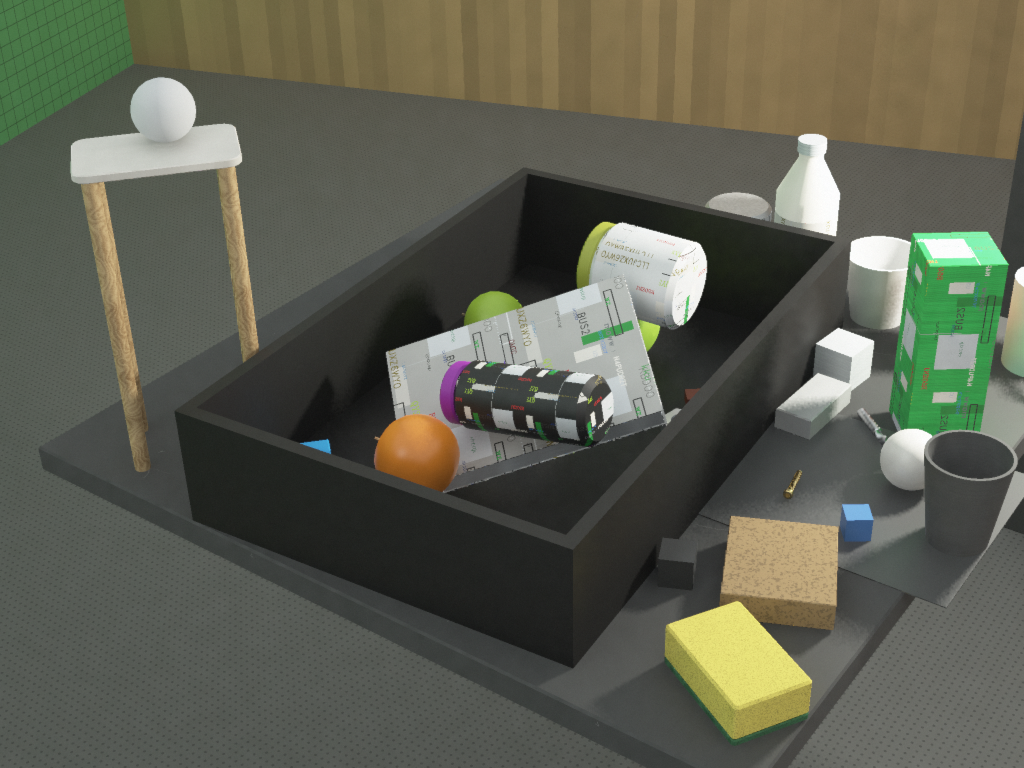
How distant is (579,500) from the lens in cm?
137.9

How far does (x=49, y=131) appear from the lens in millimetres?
4492

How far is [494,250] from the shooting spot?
1.704 metres

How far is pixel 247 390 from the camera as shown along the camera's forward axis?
1.370 m

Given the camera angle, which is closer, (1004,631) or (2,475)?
(1004,631)

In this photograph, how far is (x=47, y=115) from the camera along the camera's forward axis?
459.4 cm

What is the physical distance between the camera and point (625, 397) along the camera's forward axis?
1.352m

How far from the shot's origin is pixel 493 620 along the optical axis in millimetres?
1215

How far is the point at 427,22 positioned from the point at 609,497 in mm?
3580

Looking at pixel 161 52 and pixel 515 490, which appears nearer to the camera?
pixel 515 490

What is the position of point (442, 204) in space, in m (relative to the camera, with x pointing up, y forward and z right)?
(0.480, 3.985, -0.186)

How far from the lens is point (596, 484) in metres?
1.400

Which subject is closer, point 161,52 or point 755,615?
point 755,615

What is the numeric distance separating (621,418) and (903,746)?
1.186m

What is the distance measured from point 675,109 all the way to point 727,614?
339.4cm

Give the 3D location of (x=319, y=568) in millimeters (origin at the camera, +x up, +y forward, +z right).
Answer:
(-161, 1305, -168)

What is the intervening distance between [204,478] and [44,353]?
2.178m
